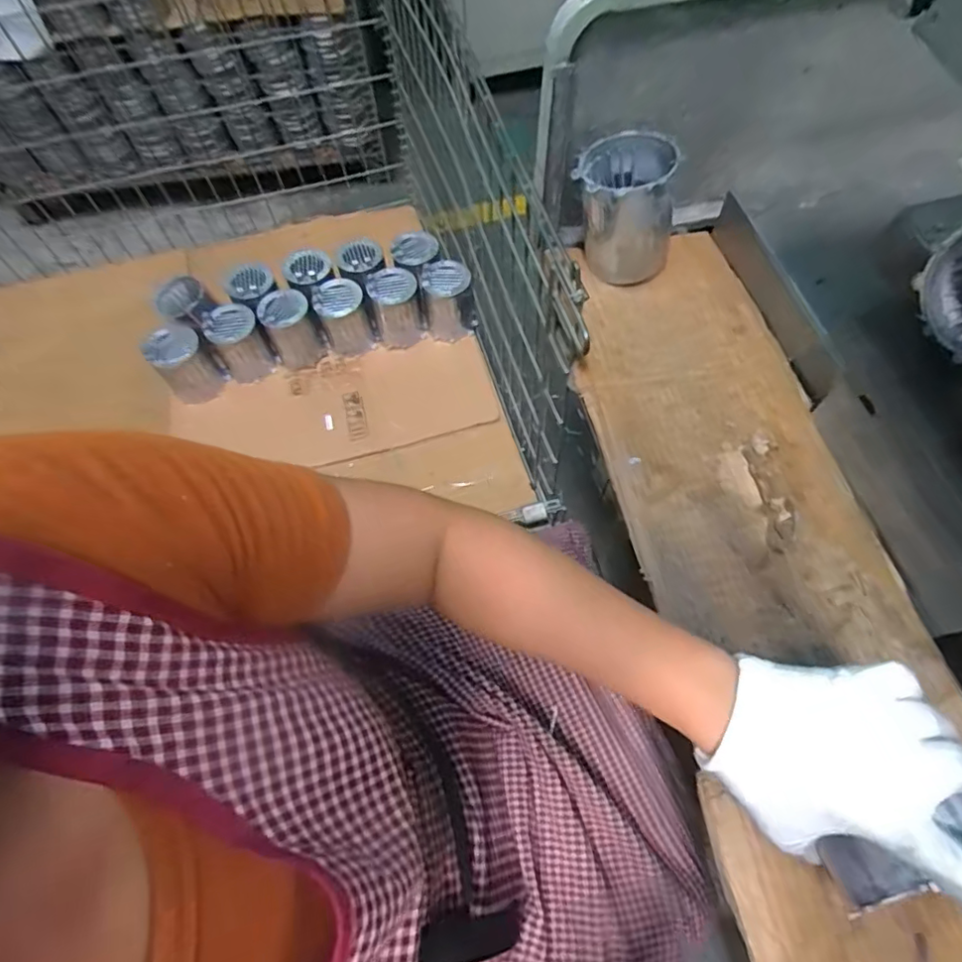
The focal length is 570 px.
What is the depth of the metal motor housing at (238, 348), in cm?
105.4
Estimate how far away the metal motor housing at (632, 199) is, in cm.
58.8
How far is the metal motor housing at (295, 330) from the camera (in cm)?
104.7
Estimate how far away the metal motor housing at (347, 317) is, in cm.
106.6
